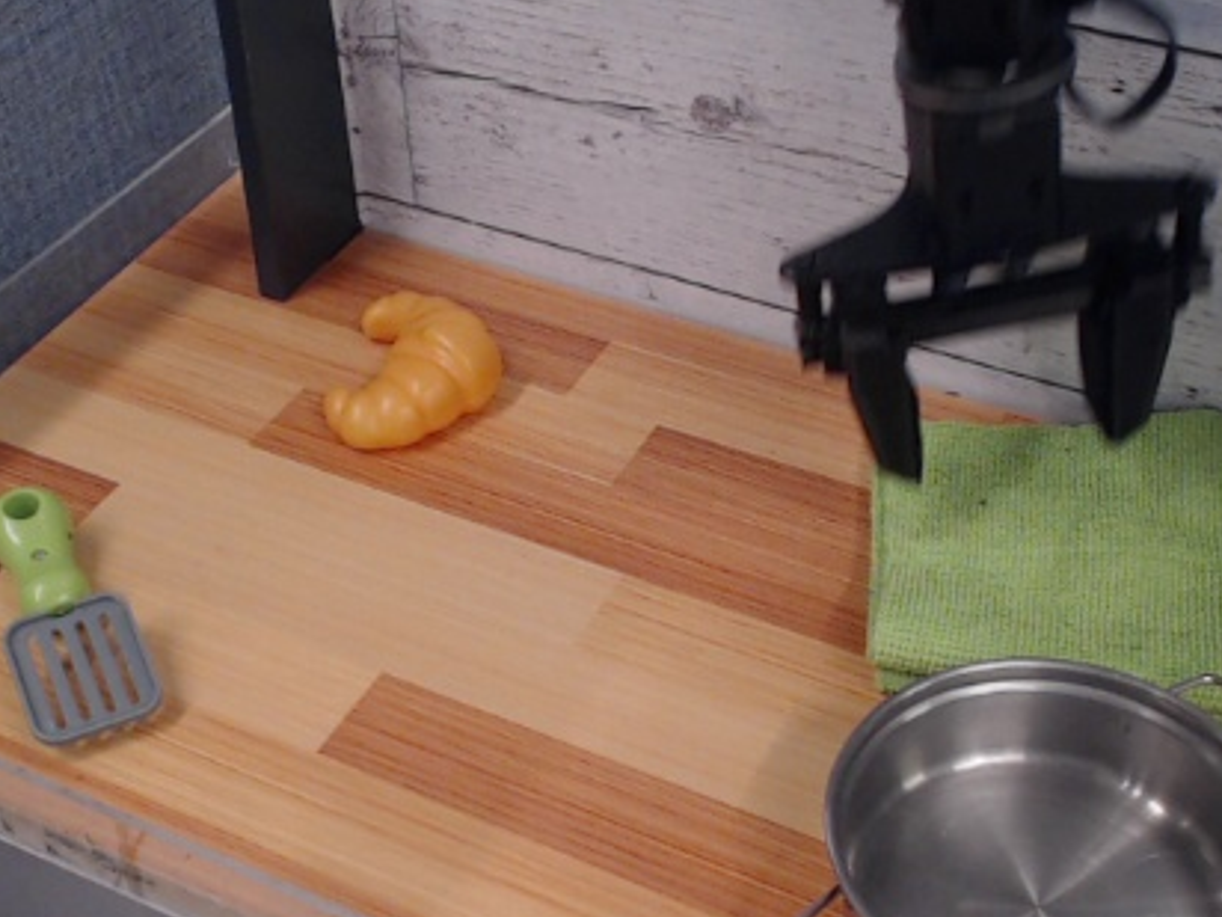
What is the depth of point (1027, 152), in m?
0.410
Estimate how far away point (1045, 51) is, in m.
0.399
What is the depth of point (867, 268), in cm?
43.1
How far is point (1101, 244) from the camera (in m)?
0.451
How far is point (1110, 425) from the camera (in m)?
0.468
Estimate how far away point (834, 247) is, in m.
0.441
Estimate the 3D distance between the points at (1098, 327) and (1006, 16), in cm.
10.2
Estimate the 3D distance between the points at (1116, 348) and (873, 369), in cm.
6.0
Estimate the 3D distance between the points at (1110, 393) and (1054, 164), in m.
0.072
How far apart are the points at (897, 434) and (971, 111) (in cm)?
9.1
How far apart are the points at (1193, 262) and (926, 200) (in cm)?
6.7
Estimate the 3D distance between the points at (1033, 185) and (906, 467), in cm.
8.2
